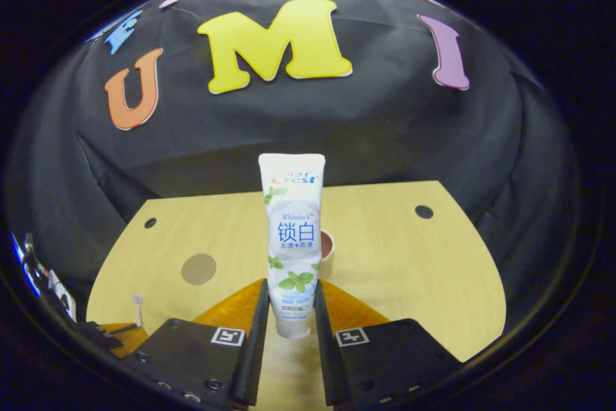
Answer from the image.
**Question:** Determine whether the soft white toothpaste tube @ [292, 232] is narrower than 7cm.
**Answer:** yes

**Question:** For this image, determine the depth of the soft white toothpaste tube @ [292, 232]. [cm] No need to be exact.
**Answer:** about 12cm

